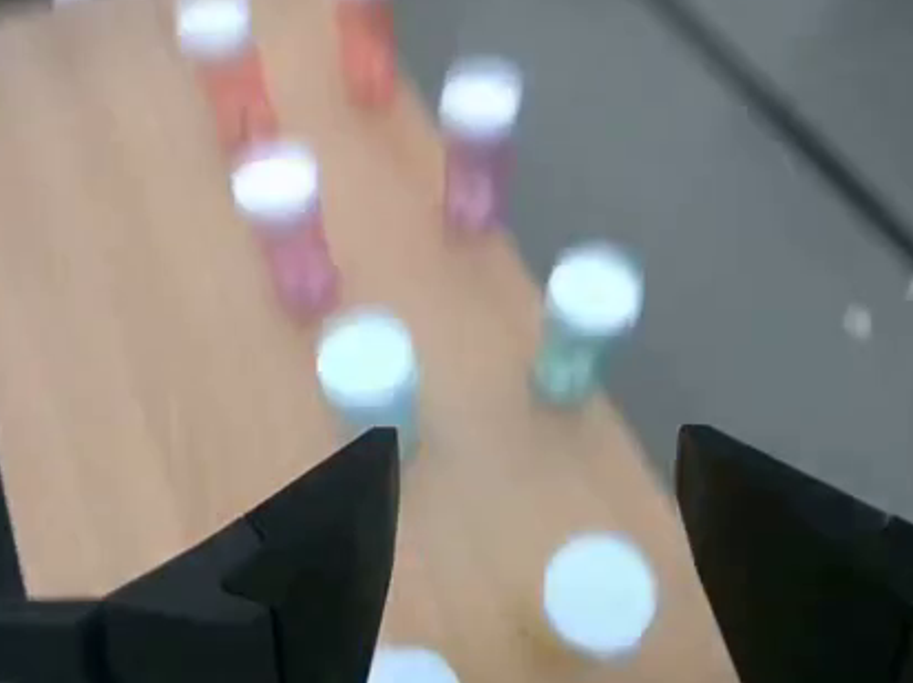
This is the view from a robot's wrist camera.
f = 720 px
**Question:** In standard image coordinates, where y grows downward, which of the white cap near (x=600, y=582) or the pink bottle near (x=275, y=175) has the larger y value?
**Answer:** the white cap

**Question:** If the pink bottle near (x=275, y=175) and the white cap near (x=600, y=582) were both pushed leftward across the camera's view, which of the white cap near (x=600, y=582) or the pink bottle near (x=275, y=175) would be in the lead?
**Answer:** the pink bottle

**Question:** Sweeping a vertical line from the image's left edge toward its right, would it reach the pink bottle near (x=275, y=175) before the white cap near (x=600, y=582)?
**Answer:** yes

